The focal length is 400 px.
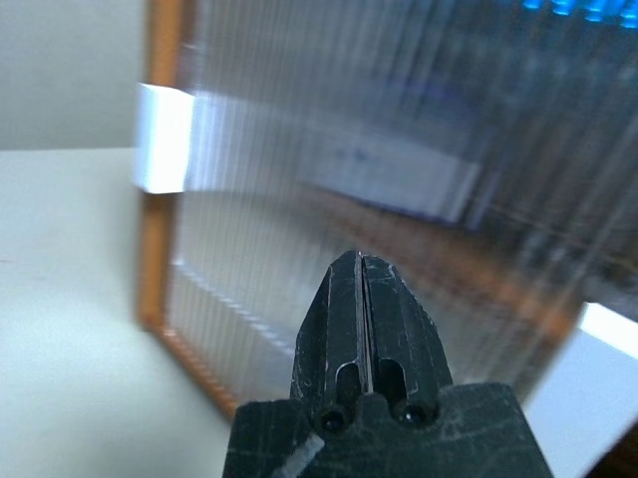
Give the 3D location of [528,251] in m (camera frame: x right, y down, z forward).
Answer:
(0.071, 0.004, 0.129)

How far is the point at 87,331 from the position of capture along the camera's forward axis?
28.5cm

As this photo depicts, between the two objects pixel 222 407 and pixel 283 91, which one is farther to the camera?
pixel 222 407

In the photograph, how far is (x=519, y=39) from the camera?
0.394ft

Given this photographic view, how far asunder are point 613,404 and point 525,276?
0.043 meters

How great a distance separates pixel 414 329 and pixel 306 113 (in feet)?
0.413

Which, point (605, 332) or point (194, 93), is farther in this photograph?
point (194, 93)

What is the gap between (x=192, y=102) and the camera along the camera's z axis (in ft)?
0.675

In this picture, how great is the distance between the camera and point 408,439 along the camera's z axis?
0.187 ft

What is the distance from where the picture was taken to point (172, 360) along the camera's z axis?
0.288 m

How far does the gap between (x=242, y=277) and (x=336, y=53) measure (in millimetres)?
124

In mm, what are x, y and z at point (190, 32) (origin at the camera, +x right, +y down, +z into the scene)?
(-66, -108, 200)

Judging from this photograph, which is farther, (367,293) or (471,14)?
(471,14)

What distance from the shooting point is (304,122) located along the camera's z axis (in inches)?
6.96

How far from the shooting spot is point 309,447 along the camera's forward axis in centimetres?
5.7

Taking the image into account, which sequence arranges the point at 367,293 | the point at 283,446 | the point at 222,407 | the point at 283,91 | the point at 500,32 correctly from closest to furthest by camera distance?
the point at 283,446 → the point at 367,293 → the point at 500,32 → the point at 283,91 → the point at 222,407

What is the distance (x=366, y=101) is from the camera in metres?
0.158

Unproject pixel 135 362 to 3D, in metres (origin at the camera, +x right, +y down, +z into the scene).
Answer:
(-0.130, 0.089, 0.275)

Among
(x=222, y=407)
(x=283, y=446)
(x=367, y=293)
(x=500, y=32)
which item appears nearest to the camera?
(x=283, y=446)

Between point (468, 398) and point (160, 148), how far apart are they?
194 mm

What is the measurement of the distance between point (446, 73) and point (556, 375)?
0.345ft

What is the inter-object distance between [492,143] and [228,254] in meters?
0.147

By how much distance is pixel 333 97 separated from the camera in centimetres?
16.6
